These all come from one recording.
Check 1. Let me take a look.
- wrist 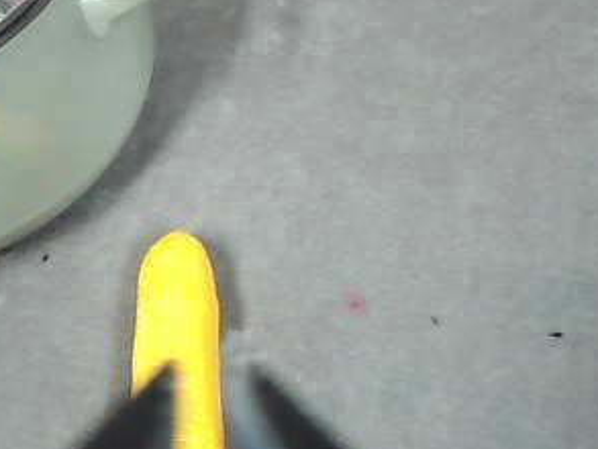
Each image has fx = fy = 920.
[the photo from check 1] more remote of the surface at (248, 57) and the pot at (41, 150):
The surface at (248, 57)
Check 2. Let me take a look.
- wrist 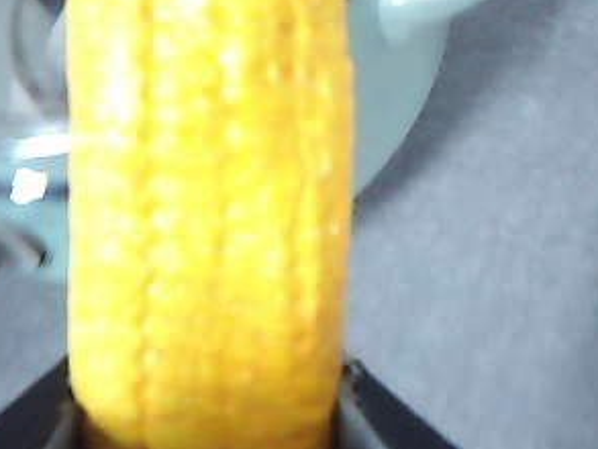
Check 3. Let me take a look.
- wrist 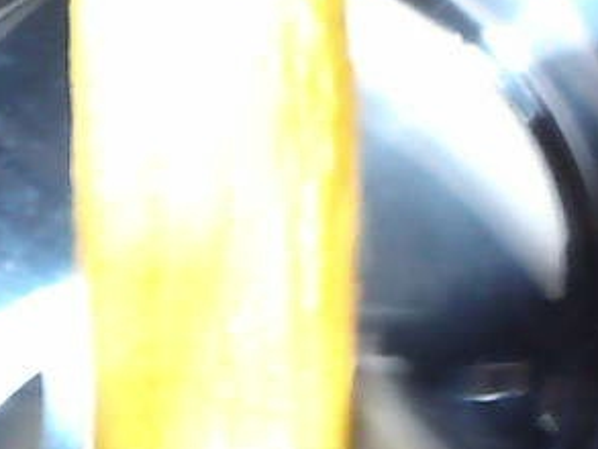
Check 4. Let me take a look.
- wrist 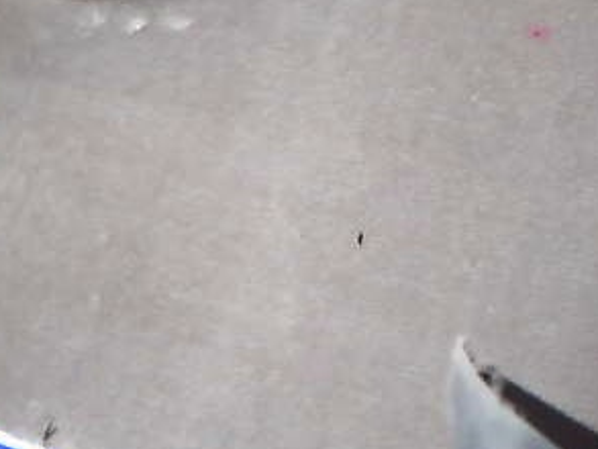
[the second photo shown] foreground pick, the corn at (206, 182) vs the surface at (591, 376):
The corn at (206, 182)
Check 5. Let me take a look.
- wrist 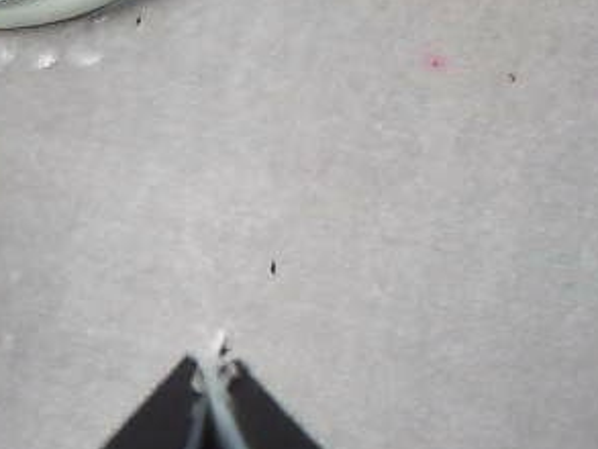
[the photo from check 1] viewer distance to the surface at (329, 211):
46.0 centimetres
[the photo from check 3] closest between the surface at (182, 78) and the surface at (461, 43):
The surface at (182, 78)
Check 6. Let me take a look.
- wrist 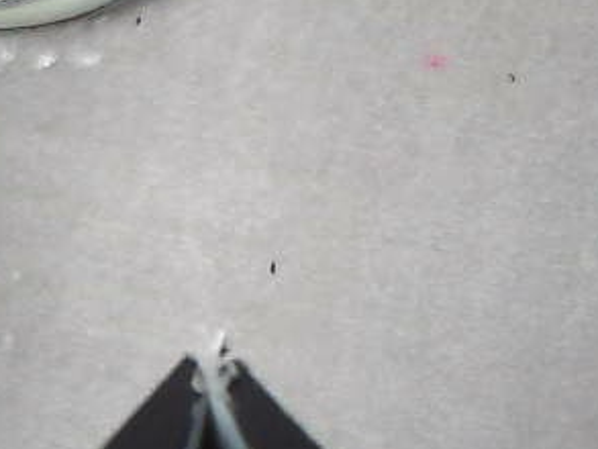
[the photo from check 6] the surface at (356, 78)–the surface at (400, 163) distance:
5.3 centimetres
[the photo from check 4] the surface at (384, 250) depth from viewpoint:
40.8 centimetres
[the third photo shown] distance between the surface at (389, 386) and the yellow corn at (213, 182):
3.4 centimetres
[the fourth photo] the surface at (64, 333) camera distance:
41.5 centimetres
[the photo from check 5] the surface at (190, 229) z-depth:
42.7 centimetres
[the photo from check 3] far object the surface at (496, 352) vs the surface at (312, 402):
The surface at (496, 352)
